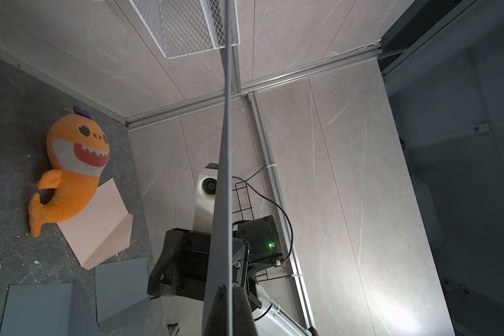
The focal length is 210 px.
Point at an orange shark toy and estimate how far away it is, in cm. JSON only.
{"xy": [77, 142], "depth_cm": 40.4}
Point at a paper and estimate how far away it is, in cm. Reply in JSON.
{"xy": [96, 232], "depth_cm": 50.2}
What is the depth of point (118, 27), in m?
0.420
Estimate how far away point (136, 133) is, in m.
0.847
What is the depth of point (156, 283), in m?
0.196
